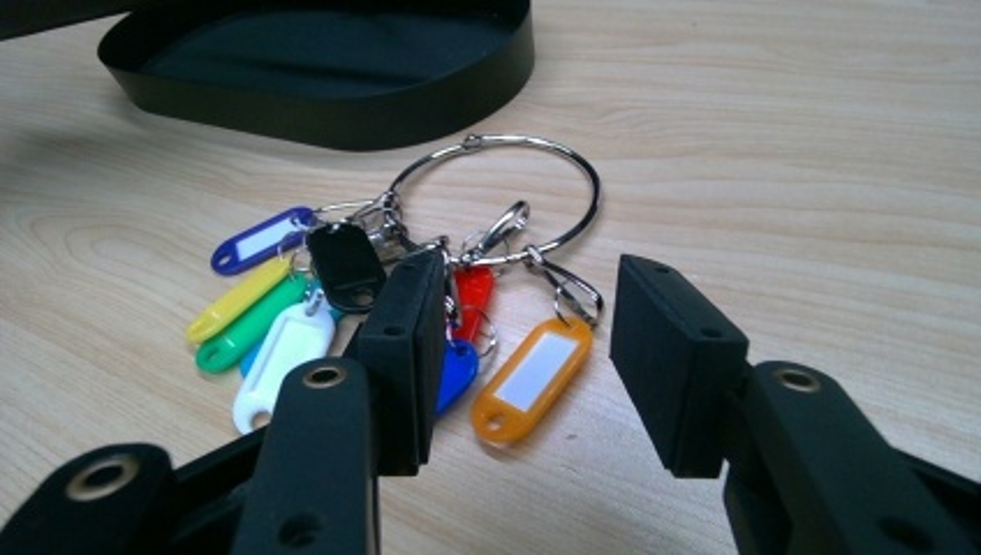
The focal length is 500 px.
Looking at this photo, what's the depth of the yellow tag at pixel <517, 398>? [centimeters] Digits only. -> 14.7
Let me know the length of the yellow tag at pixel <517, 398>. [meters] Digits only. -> 0.046
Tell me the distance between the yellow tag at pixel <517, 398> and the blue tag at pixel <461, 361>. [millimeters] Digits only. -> 20
